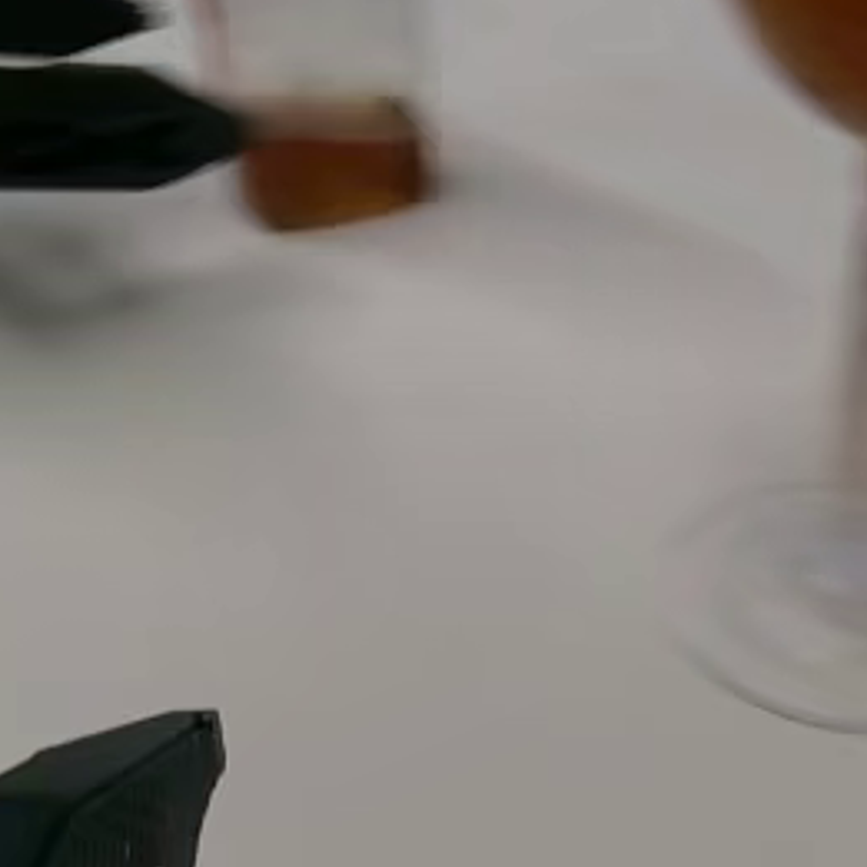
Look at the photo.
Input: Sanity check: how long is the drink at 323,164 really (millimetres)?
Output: 52
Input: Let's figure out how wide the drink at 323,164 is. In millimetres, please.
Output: 32
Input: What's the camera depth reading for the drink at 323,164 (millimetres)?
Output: 360
